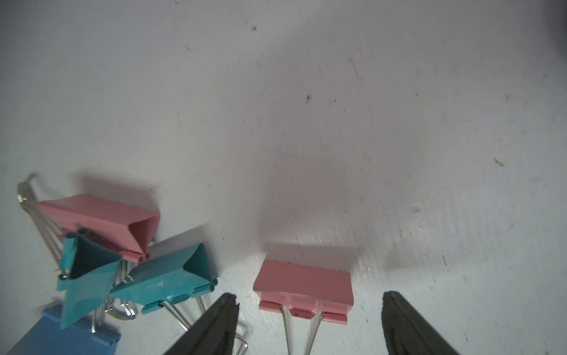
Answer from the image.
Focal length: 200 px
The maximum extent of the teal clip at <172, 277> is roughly 5.3 cm.
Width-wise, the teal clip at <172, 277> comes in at 2.4 cm.
